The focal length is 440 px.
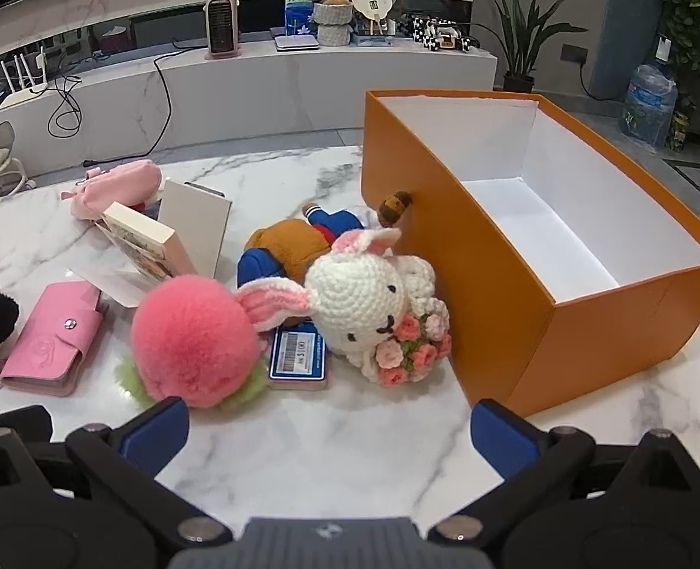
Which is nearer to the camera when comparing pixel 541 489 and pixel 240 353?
pixel 541 489

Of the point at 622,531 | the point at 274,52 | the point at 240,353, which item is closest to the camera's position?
the point at 622,531

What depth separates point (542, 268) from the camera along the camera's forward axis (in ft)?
1.29

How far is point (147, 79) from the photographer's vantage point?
4.109ft

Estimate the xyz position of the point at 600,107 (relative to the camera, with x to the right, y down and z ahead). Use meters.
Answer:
(1.367, -0.964, 1.976)

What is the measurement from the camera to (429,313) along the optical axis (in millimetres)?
272

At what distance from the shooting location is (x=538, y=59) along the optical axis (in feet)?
5.83

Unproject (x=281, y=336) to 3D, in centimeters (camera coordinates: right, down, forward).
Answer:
(-4.9, 3.8, 31.5)

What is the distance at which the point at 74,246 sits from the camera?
398mm

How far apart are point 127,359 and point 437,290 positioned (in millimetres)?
225

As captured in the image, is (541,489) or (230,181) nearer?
(541,489)

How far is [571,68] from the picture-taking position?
1828 millimetres

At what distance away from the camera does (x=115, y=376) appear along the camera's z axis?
0.26 metres

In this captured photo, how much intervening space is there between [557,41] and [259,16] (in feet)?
4.51

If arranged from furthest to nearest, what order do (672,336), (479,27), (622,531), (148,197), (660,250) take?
(479,27)
(148,197)
(660,250)
(672,336)
(622,531)

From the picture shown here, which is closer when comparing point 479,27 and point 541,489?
point 541,489

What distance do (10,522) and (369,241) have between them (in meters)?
0.21

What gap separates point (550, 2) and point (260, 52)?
1334 mm

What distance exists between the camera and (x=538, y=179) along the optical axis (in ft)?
1.58

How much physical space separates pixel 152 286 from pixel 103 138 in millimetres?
1353

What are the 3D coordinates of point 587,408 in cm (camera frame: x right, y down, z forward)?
(17.7, 9.0, 28.3)

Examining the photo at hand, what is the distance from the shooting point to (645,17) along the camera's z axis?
1616mm

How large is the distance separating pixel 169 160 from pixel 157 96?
234 millimetres
